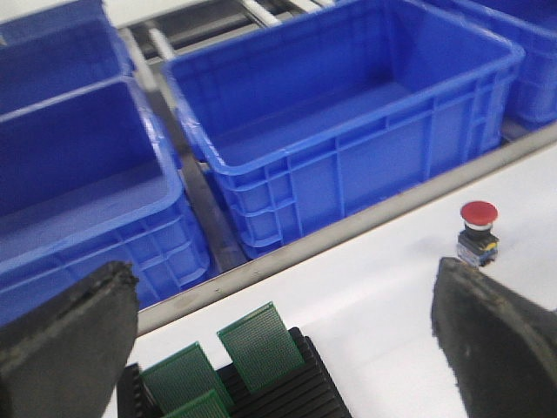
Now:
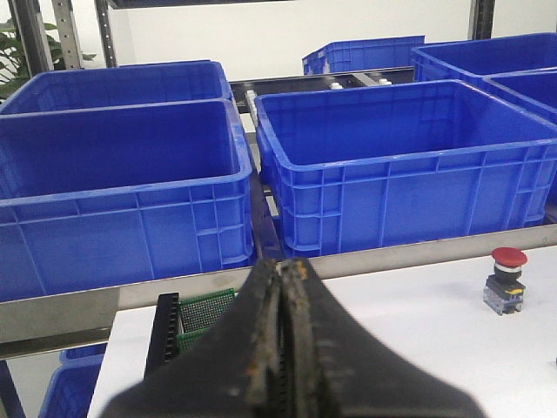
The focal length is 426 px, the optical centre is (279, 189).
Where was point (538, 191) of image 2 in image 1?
[492, 116]
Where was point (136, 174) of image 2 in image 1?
[49, 187]
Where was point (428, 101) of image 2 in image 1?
[358, 21]
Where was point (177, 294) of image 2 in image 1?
[136, 365]
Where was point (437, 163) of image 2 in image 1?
[386, 121]
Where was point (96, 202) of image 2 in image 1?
[5, 279]
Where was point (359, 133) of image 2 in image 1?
[290, 76]
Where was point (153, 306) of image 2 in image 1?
hidden
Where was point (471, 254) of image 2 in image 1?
[433, 195]
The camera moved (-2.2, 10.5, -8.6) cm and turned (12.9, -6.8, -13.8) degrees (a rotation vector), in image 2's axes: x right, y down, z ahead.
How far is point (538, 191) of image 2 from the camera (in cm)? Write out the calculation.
Match in image 1: (492, 116)
Lens distortion: small
With the camera's turn undone = (492, 116) rotated by (-12.9, 6.8, 13.8) degrees = (560, 273)
Shift in y = 273 - 191 = 82 px
Pixels from centre = 273 - 189 = 84 px
Depth = (focal length * move down - pixels from centre * move ahead) / shift = (426 * 10.5 - 84 * (-8.6)) / 82 = (4473 - (-722.4)) / 82 = 5195.4 / 82 = 63.4 cm
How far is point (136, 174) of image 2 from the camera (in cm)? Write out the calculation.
Match in image 1: (49, 187)
Lens distortion: small
With the camera's turn undone = (49, 187) rotated by (-12.9, 6.8, 13.8) degrees = (104, 234)
Shift in y = 234 - 174 = 60 px
Pixels from centre = 234 - 189 = 45 px
Depth = (focal length * move down - pixels from centre * move ahead) / shift = (426 * 10.5 - 45 * (-8.6)) / 60 = (4473 - (-387)) / 60 = 4860 / 60 = 81.0 cm
